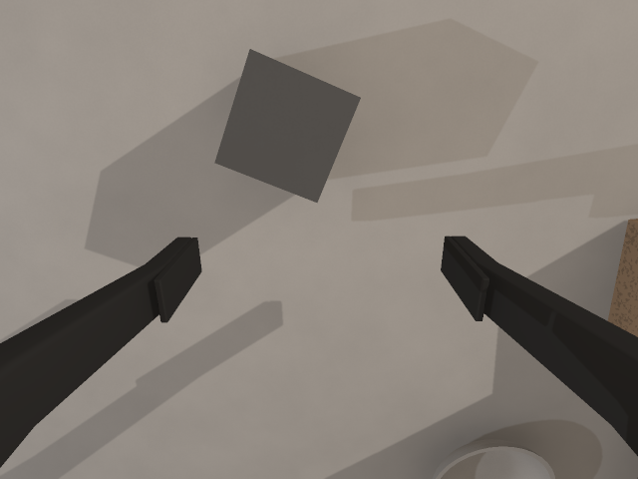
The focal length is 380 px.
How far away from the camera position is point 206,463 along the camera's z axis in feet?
0.862

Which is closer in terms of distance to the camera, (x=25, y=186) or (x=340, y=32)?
(x=340, y=32)

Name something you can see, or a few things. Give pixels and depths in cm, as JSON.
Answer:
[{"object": "block", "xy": [285, 127], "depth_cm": 14.5}]

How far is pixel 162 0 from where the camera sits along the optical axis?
0.167 metres

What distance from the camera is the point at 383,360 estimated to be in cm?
23.5

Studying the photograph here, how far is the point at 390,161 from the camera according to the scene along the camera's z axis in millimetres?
193

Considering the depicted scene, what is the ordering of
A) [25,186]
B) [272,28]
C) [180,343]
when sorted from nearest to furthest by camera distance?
[272,28], [25,186], [180,343]

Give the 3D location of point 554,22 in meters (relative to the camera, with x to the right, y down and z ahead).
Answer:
(0.107, -0.099, 0.173)

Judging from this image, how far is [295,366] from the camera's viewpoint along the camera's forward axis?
236 millimetres

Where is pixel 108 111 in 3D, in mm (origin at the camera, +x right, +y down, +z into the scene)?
(-101, -62, 183)

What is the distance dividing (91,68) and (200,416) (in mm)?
210

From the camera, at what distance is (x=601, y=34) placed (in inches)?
6.87

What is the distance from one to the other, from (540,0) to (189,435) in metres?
0.313

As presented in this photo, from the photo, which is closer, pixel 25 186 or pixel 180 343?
pixel 25 186

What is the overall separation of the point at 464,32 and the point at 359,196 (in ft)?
0.290

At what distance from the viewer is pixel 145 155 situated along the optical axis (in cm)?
19.0

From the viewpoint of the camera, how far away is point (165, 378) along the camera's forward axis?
237 mm

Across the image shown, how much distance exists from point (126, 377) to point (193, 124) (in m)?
0.162
